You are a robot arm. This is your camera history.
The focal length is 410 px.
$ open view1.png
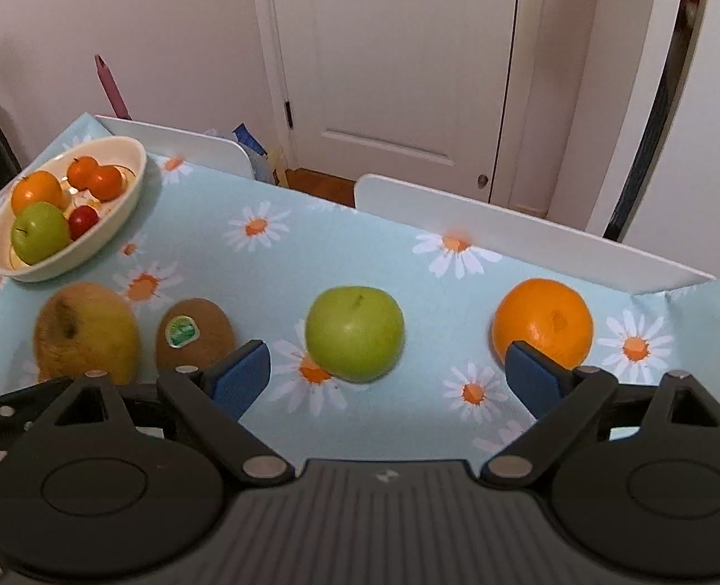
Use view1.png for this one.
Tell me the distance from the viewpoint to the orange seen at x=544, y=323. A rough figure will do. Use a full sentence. The distance between the lens and the orange seen at x=544, y=323 is 20cm.
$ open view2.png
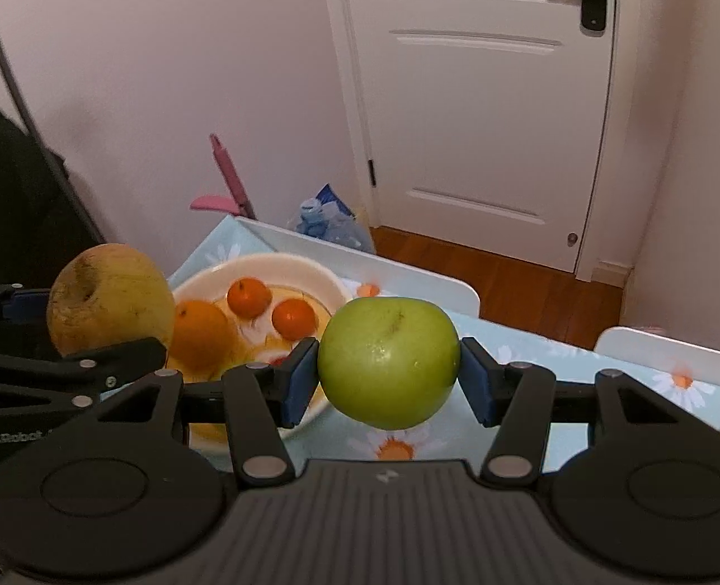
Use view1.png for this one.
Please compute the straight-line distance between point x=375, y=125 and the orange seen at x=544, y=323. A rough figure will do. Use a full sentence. The vector from point x=375, y=125 to the orange seen at x=544, y=323 has a length of 123cm.
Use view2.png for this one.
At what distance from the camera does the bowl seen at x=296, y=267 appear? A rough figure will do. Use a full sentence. Along the camera's viewing axis, the bowl seen at x=296, y=267 is 39cm out.
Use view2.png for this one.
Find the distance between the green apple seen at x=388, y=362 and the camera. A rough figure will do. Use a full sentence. The distance from the camera to the green apple seen at x=388, y=362 comes out to 12cm.
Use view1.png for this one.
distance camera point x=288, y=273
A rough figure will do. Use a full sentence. Seen from the camera, point x=288, y=273 lies at a depth of 29cm.
